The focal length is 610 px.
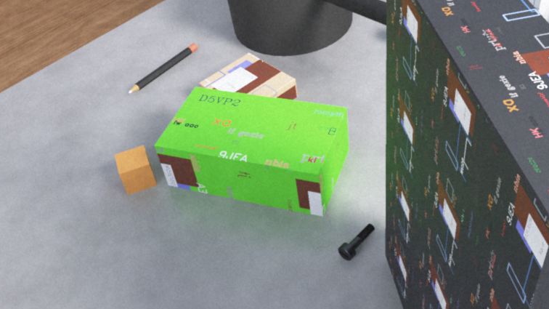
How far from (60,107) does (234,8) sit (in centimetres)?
25.5

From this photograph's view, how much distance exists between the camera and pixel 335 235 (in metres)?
0.57

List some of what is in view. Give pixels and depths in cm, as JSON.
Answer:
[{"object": "block", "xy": [135, 170], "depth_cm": 62.2}, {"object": "pencil", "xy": [164, 67], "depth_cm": 78.6}, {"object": "box", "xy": [256, 149], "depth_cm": 57.7}, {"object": "bolt", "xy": [351, 247], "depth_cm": 53.9}]

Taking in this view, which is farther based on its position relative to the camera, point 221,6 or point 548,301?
point 221,6

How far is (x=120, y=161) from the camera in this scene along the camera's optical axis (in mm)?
631

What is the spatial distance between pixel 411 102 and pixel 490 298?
124mm

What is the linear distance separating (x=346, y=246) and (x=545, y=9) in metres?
0.41

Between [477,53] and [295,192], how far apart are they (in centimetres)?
32.3

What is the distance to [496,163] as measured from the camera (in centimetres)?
23.8

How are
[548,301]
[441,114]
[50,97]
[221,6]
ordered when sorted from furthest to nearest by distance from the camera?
1. [221,6]
2. [50,97]
3. [441,114]
4. [548,301]

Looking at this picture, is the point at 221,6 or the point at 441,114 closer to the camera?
the point at 441,114

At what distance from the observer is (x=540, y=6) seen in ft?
2.34

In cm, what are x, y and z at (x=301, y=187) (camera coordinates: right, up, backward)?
(2.5, -3.1, -56.6)

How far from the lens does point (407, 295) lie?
47.4cm

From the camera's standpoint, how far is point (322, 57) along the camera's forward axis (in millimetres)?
773

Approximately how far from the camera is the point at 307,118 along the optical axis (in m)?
0.60

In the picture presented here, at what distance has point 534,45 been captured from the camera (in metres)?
0.27

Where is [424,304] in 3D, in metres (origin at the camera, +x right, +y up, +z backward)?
(0.103, -0.103, -0.419)
